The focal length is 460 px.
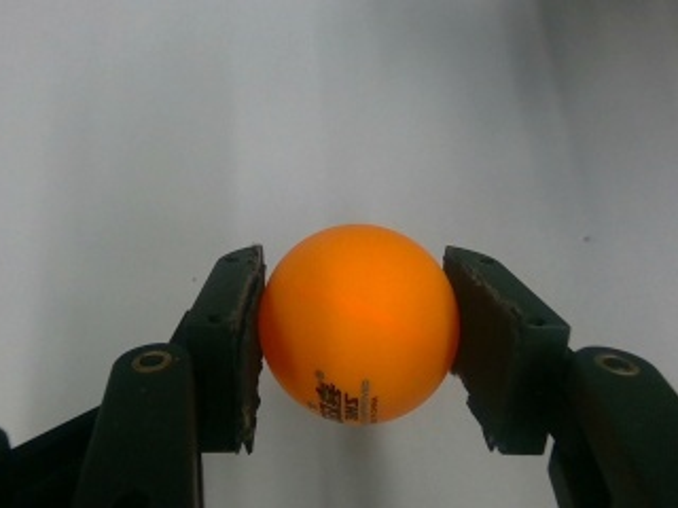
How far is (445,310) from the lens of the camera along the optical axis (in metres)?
0.079

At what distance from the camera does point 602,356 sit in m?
0.070

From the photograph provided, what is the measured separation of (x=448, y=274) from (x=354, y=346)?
33mm

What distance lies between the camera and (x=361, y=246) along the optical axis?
0.258 ft

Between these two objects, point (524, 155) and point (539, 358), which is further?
point (524, 155)

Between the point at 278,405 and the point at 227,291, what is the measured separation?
0.269 ft

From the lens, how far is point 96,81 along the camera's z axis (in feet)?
0.626

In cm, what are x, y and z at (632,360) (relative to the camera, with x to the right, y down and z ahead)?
(4.3, 1.6, 6.9)

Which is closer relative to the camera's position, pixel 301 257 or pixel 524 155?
pixel 301 257

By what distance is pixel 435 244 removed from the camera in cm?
16.4

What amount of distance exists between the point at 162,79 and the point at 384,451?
0.169 meters

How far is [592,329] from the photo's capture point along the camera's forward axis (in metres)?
0.154

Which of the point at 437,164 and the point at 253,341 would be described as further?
the point at 437,164

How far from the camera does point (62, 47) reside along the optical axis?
19.7 cm

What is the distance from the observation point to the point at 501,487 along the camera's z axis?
0.142 m

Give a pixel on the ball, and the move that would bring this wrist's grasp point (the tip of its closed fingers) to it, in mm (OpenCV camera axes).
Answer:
(357,322), offset (-1, 4, -42)

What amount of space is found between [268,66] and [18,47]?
0.387ft

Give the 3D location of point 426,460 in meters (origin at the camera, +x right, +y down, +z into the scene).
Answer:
(0.027, 0.064, 0.145)
